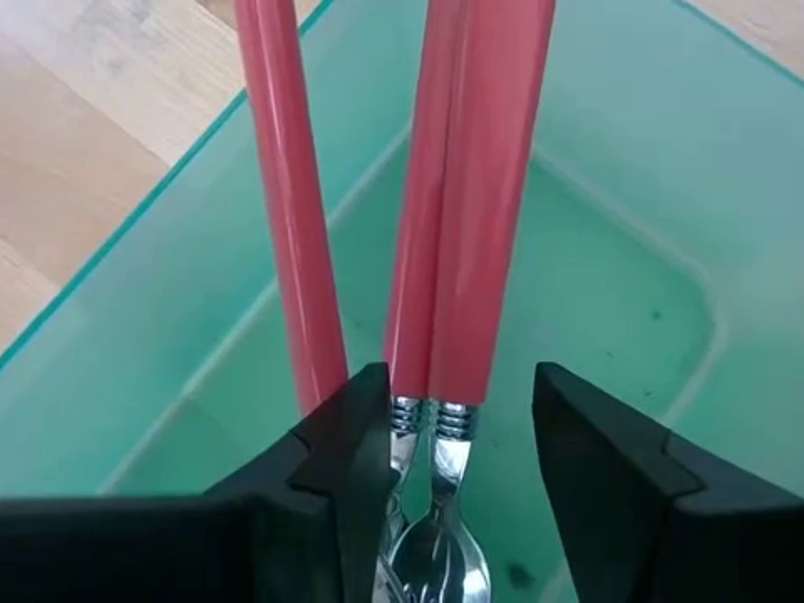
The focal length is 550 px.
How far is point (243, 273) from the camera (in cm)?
15.9
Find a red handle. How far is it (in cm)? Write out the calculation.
Position in the image: (508, 24)
Edge pixels: (444, 192), (520, 204)
Apparent span = sqrt((520 - 444)**2 + (204 - 192)**2) = 77 px
Physical span ~ 1.4 cm
Depth = focal length * physical span / apparent span = 550 * 1.4 / 77 = 10.0 cm
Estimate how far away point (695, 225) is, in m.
0.161
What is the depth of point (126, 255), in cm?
15.9
